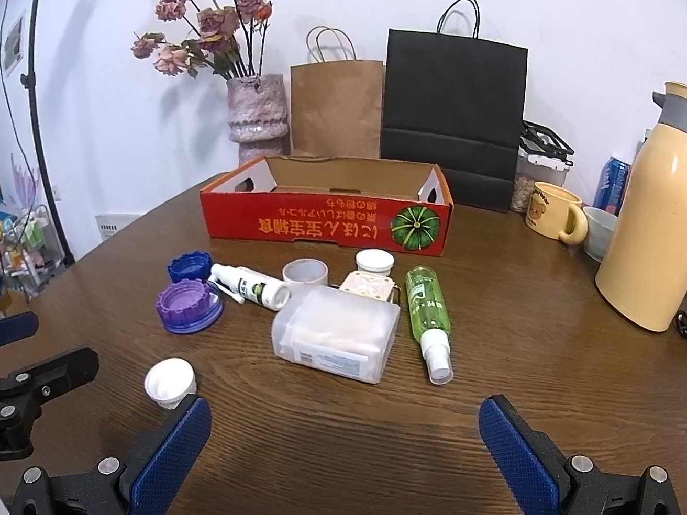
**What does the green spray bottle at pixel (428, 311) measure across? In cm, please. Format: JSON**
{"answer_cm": 3.1}

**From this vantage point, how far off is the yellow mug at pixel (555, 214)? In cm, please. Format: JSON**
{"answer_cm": 43.3}

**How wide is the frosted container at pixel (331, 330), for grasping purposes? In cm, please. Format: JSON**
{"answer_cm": 8.4}

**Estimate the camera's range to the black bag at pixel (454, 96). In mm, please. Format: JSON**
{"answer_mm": 449}

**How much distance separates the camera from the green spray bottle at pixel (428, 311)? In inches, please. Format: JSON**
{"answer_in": 10.0}

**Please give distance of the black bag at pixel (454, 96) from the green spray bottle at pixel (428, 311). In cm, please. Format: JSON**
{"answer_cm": 42.7}

